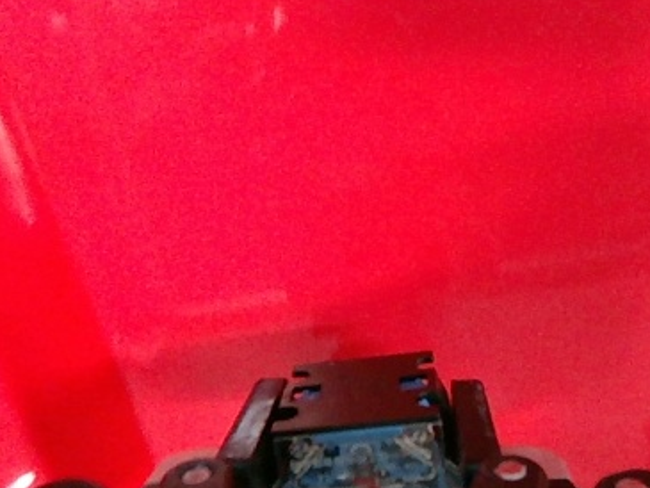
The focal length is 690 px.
the tiny black-and-blue push-button switch at x=358, y=481 or the point at x=47, y=95 nearer camera ... tiny black-and-blue push-button switch at x=358, y=481
estimated 3D distance, the point at x=45, y=225 to the tiny black-and-blue push-button switch at x=358, y=481 (m) ... 0.10
the point at x=47, y=95 distance from the point at x=259, y=132 (m) ... 0.05
more distant: the point at x=45, y=225 or the point at x=332, y=0 ... point at x=45, y=225
